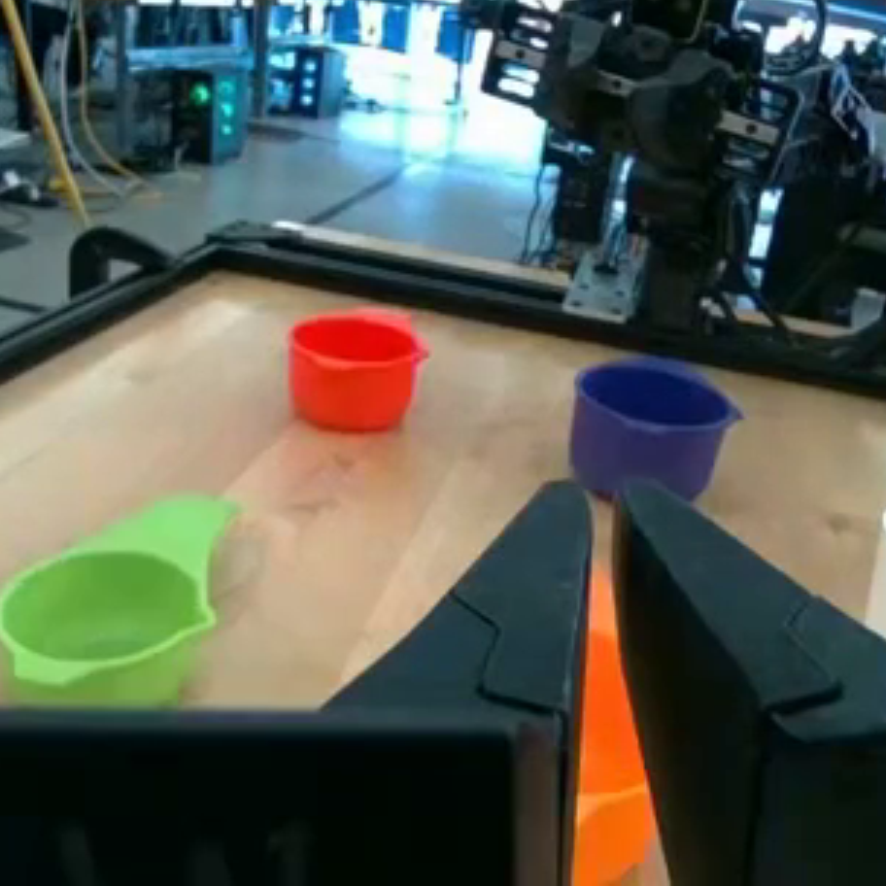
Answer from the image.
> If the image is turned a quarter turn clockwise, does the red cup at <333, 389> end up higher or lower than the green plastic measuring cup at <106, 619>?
lower
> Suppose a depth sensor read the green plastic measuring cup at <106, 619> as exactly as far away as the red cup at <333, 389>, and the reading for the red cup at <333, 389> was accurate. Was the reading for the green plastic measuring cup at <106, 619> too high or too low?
too high
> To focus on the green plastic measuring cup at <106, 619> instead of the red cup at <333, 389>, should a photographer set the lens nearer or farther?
nearer
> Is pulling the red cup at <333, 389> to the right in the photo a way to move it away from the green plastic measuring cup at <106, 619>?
yes
